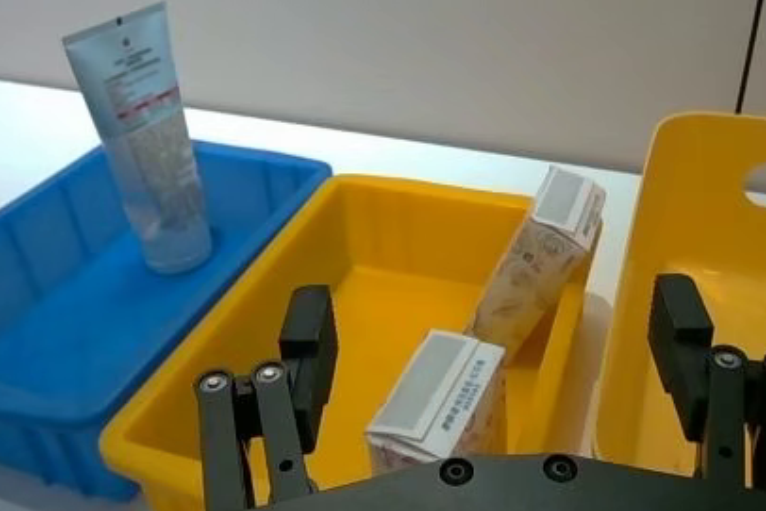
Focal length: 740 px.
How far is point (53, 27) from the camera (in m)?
0.709
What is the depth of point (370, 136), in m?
0.662
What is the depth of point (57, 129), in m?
0.688
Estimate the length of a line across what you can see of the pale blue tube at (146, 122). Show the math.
True span ~ 15.7 cm
Edges: (112, 20), (194, 264)
Span in pixels = sqrt((194 - 112)**2 + (264 - 20)**2) = 257 px
